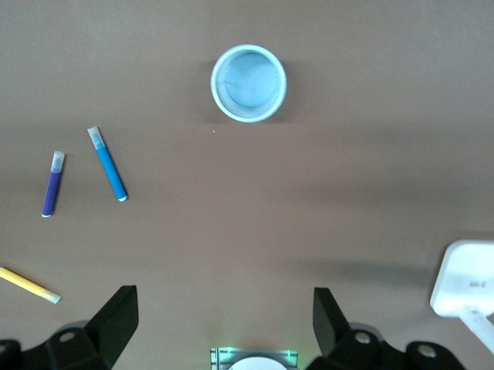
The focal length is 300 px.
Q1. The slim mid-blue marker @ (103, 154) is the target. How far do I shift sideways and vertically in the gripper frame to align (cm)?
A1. left 22.8 centimeters / up 7.3 centimeters

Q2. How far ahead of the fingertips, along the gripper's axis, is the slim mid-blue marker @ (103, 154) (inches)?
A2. 13.6 inches

